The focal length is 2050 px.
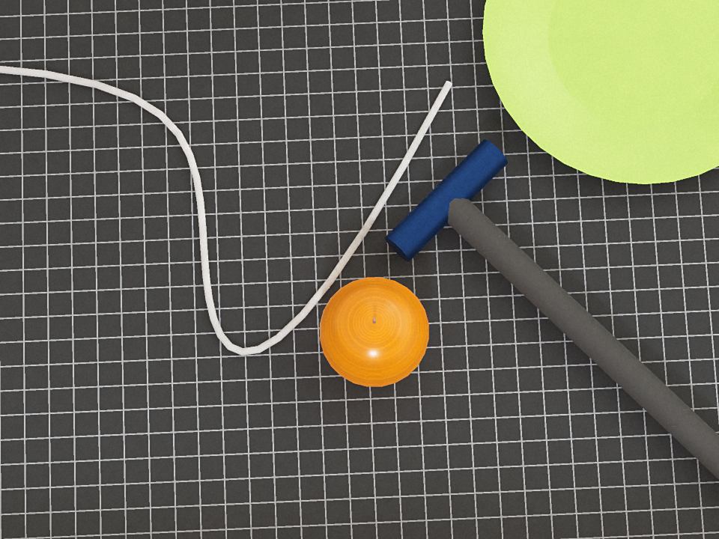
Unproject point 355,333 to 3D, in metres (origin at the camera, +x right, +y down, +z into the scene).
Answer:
(-0.003, 0.047, 1.511)

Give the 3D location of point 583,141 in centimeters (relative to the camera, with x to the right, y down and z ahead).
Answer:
(17.5, -10.0, 160.6)

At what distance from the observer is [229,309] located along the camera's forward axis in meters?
1.591

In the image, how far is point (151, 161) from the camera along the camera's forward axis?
5.307 feet

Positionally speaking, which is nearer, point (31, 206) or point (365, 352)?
point (365, 352)

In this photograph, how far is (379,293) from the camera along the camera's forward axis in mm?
1521

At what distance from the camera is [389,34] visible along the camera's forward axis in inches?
64.53

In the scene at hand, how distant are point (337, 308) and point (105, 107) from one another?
263 millimetres

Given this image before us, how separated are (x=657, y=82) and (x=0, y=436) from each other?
58.3cm

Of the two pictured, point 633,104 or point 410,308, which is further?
point 633,104

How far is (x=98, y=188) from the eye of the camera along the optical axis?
161.3cm

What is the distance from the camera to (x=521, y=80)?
1616 millimetres

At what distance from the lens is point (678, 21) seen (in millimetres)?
1636

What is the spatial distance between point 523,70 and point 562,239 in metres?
0.138

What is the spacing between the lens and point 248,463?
1.565m

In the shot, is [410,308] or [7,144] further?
[7,144]

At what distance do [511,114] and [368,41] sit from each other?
13.2 centimetres
